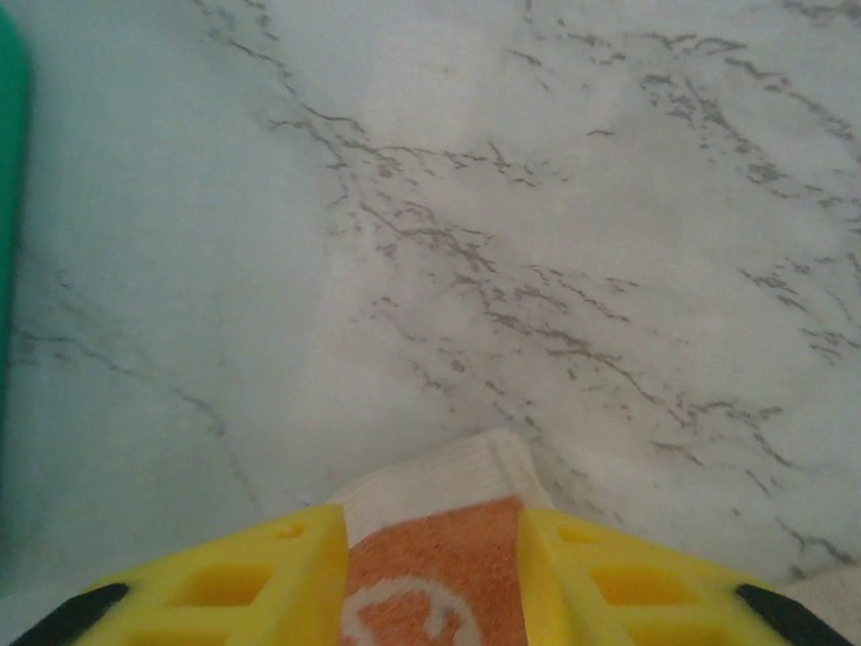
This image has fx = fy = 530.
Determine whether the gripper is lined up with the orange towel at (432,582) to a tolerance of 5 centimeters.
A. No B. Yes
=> B
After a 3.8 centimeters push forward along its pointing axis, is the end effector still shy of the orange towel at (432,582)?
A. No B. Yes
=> A
